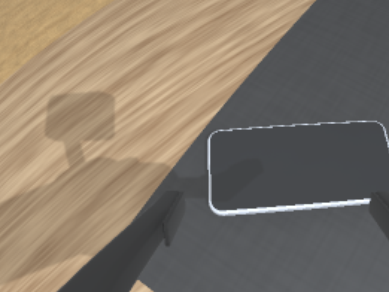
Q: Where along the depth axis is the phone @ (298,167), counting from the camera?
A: Around 272 mm.
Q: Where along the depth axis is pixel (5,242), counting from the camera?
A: Around 300 mm.
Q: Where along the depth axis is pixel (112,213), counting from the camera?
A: Around 292 mm.
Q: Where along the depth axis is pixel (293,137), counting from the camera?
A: Around 285 mm.
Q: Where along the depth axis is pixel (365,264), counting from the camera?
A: Around 232 mm.
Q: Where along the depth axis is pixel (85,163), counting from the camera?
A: Around 322 mm.
